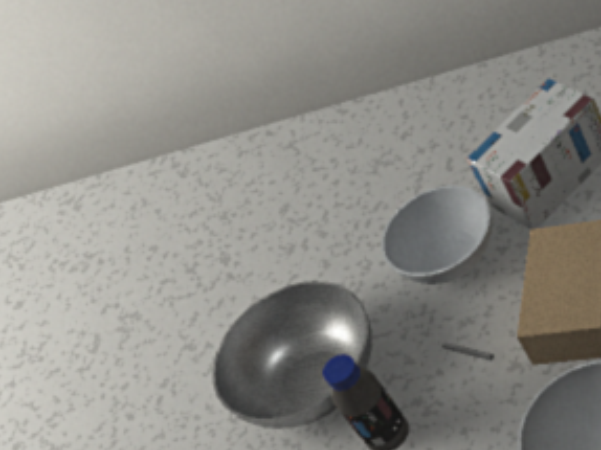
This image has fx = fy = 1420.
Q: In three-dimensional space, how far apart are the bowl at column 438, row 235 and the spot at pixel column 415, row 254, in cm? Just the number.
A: 3
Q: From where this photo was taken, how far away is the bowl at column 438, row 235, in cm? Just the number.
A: 144
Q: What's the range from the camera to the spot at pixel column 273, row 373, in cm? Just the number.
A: 142
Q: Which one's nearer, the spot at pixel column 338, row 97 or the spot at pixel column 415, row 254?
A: spot at pixel column 415, row 254
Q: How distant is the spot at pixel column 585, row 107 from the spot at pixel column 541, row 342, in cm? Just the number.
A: 25
